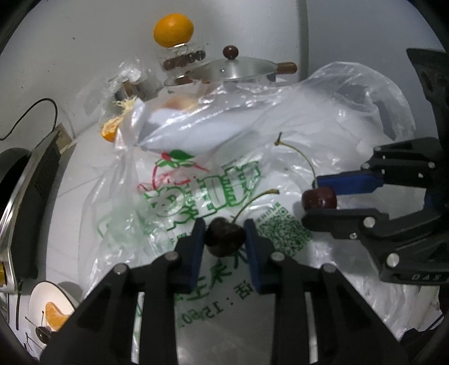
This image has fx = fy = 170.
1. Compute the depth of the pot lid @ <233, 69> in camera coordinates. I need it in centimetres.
26.5 centimetres
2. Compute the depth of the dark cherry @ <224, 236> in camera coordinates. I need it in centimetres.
10.7 centimetres
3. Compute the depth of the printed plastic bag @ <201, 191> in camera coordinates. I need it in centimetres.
17.2 centimetres
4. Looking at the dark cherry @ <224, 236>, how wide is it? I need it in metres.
0.025 metres
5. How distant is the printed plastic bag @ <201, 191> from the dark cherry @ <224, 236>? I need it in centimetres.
7.3 centimetres
